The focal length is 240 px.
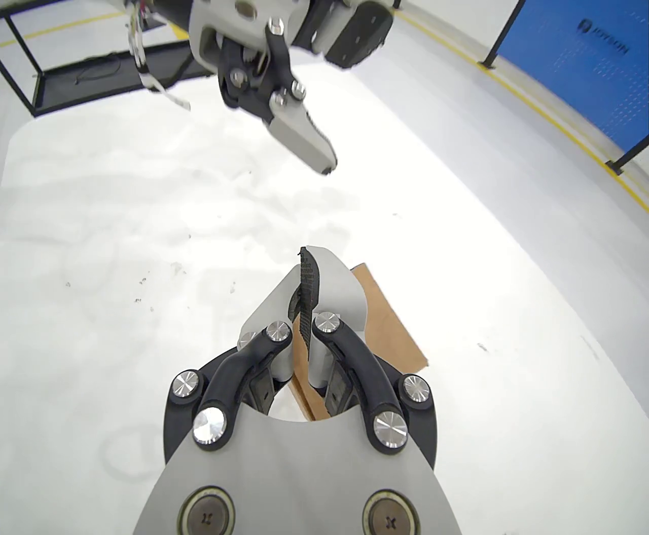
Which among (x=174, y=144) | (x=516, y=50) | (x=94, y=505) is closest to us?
(x=94, y=505)

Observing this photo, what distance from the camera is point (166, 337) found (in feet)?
0.74

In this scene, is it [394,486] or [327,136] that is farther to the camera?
[327,136]

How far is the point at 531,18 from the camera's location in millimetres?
1548

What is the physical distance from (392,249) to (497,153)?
5.756ft

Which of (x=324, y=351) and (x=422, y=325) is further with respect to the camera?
(x=422, y=325)

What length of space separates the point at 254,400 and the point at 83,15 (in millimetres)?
3359

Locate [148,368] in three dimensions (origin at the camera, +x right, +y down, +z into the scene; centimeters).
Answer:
(-13.6, 9.2, 21.1)

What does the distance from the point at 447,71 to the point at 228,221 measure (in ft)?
8.21

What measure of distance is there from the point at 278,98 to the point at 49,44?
9.731 ft

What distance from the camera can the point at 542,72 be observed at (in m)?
1.68

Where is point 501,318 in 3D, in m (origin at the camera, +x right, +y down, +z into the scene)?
(0.215, 0.063, 0.258)

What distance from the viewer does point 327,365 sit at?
0.277 feet

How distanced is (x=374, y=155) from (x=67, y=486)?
471 mm

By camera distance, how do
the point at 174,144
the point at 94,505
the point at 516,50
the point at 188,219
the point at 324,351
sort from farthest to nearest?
1. the point at 516,50
2. the point at 174,144
3. the point at 188,219
4. the point at 94,505
5. the point at 324,351

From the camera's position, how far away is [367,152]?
363 mm

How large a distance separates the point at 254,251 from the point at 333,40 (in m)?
0.20

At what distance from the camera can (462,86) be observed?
5.850 feet

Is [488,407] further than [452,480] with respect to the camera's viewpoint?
Yes

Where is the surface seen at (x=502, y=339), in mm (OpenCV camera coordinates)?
(208, 83, 248)

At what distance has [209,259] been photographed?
0.26 meters

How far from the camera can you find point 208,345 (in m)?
0.22

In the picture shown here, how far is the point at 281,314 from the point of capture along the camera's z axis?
0.313 feet
